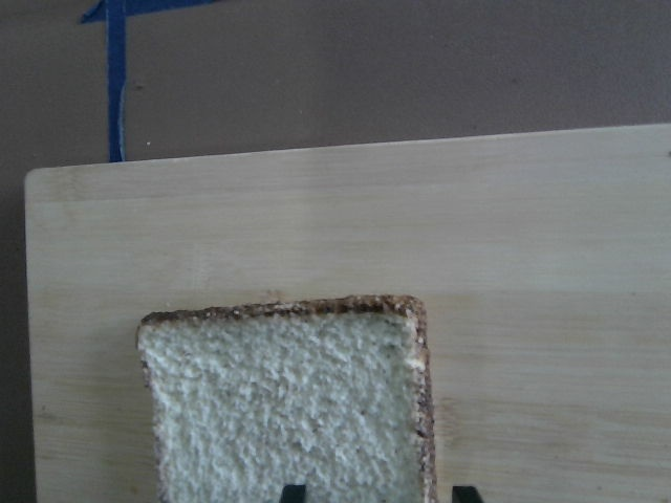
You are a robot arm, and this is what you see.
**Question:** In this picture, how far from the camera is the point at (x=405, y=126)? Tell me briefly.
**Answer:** Along the camera's viewing axis, the point at (x=405, y=126) is 19.2 centimeters out.

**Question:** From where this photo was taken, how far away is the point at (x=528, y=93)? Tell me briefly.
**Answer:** The distance between the lens and the point at (x=528, y=93) is 18.0 centimeters.

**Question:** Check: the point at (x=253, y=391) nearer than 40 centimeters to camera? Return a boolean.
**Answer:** True

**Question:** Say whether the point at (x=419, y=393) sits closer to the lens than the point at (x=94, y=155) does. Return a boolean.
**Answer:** True

